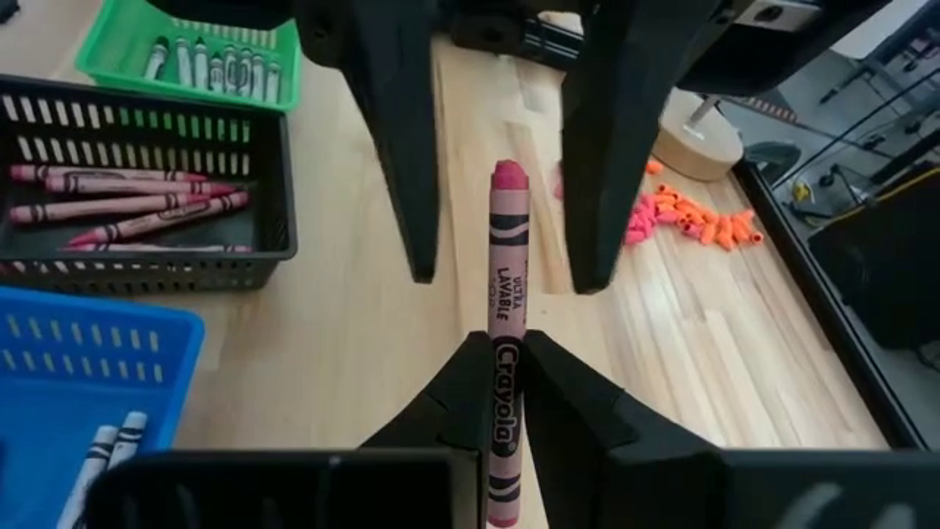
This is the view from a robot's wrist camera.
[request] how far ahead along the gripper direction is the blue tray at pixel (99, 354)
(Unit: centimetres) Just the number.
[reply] 8.2
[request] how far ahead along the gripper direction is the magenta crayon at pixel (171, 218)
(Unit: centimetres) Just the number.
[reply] 16.9
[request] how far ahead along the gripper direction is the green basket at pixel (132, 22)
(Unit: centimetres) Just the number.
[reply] 25.0
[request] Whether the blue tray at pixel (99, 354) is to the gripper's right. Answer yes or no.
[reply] No
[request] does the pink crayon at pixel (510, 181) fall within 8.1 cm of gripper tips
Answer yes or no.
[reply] Yes
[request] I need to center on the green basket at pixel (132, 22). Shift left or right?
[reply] left
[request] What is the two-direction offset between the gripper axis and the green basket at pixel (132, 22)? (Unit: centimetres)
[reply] 23.0 to the left; 9.7 up
